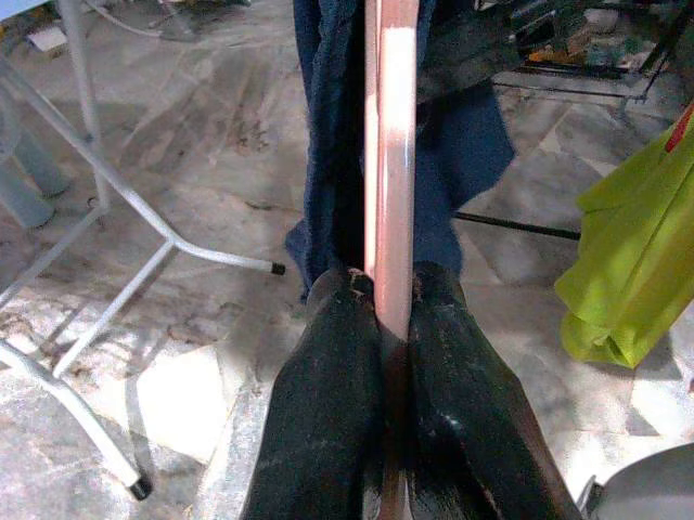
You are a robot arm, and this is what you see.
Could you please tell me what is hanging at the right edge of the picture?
It is a bright yellow-green piece of cloth.

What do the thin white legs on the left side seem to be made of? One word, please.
Metal

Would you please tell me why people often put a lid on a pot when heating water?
A lid keeps the heat in, so the water boils faster.

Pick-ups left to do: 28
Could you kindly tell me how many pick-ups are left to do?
28 pick-ups

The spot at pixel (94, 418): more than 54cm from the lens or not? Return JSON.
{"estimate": true}

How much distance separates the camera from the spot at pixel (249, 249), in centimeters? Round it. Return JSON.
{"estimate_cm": 100}

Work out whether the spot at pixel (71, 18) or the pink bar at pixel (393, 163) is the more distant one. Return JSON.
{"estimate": "spot at pixel (71, 18)"}

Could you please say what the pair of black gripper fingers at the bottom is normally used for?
Grasping and holding objects

